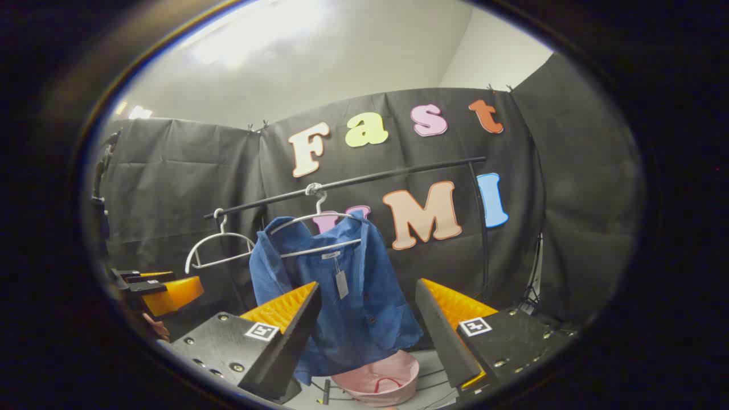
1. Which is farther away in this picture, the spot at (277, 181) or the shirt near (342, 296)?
That's the spot at (277, 181).
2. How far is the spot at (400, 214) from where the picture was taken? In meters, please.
0.857 meters from the camera.
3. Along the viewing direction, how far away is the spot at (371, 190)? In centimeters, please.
It's 89.4 centimeters away.
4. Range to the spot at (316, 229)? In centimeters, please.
Maybe 95.9 centimeters.
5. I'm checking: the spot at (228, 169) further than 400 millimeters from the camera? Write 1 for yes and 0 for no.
1
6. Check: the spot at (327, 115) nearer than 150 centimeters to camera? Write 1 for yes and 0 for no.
1
